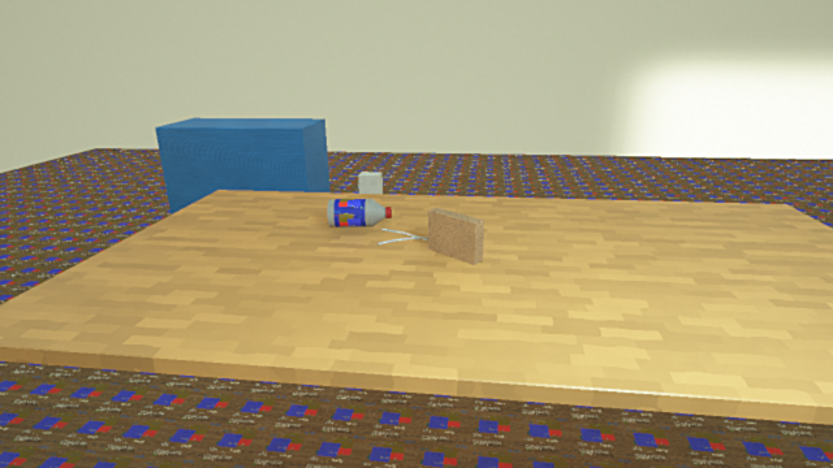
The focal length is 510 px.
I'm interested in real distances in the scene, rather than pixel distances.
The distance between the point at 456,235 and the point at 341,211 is 32 centimetres.
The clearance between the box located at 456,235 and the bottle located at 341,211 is 17 centimetres.
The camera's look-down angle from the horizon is 20°.
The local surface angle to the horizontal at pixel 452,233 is 90°.
